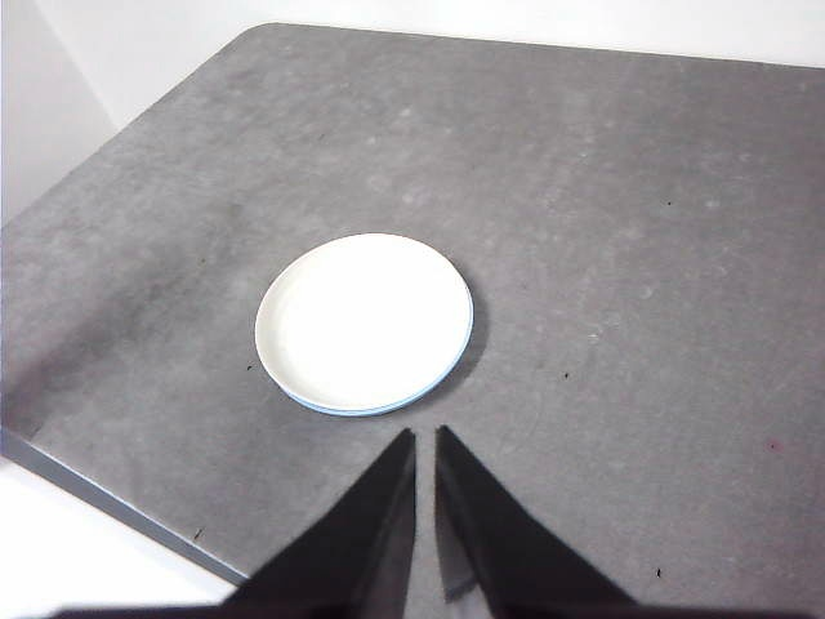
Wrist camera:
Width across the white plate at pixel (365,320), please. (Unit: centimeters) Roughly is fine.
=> ~20 cm.
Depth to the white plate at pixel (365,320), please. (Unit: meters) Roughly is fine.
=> ~0.56 m.
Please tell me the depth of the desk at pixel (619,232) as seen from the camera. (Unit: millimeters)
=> ~592 mm.
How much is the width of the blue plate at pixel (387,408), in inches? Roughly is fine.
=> ~8 in.
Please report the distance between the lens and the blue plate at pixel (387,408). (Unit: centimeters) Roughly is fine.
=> ~49 cm.
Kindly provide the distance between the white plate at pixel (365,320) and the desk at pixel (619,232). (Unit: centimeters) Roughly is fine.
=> ~27 cm.
